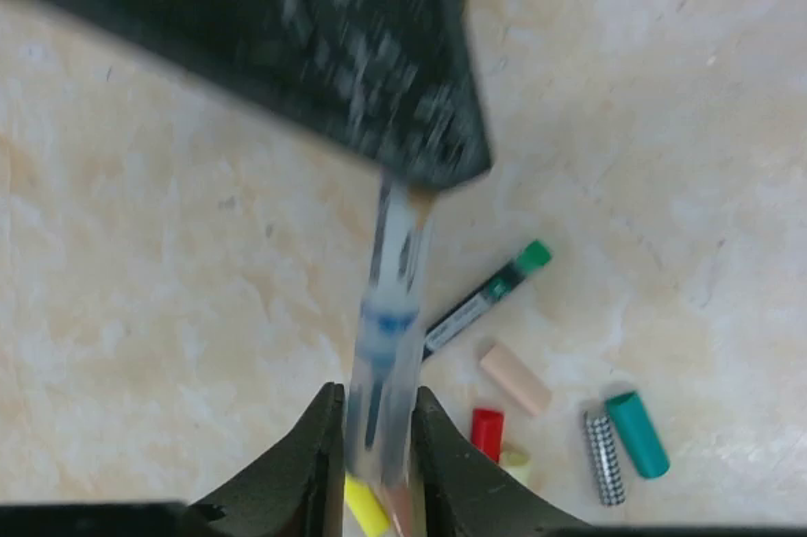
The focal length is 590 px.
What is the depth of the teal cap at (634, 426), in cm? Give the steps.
Real size: about 3.2 cm
Edge pixels: (619, 396), (659, 476)
Size in pixels = sqrt((659 - 619)^2 + (476 - 396)^2) = 89 px
Depth = focal length * real size / size in pixels = 590 * 3.2 / 89 = 21.2 cm
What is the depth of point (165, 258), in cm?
29.5
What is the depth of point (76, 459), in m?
0.36
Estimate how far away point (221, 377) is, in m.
0.30
